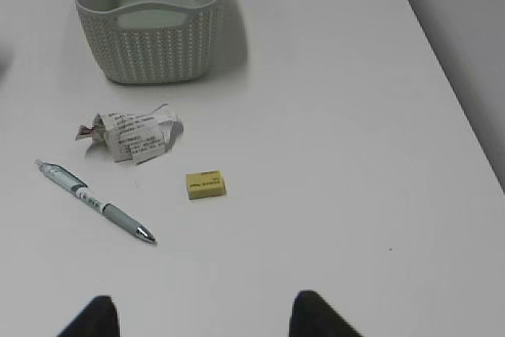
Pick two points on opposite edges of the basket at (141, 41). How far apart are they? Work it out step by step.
True size ≈ 12.6 cm
Edge pixels: (88, 41), (215, 41)
Size in pixels = 215 − 88 = 127 px
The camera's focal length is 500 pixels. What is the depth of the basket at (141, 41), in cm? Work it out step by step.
Distance from the camera = focal length × true size / size in pixels = 500 × 12.6 / 127 = 49.6 cm
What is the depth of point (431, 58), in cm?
55.7
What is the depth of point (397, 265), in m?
0.396
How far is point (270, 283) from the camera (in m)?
0.388
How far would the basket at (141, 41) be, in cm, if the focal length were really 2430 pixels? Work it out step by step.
Distance from the camera = focal length × true size / size in pixels = 2430 × 12.6 / 127 = 241.1 cm
